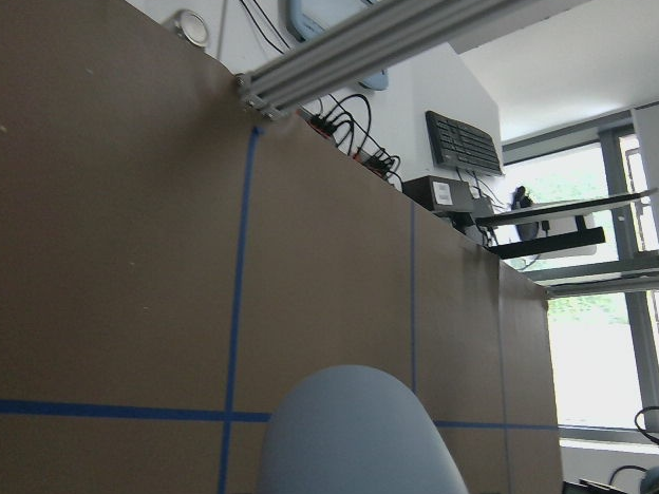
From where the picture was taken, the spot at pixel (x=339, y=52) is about 0.520 m away.
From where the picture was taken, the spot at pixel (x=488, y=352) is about 1.098 m away.
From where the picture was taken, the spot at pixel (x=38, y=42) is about 0.434 m away.
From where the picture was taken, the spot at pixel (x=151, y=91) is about 0.517 m away.
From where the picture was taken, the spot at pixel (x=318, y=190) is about 0.710 m away.
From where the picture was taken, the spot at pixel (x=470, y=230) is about 1.205 m away.
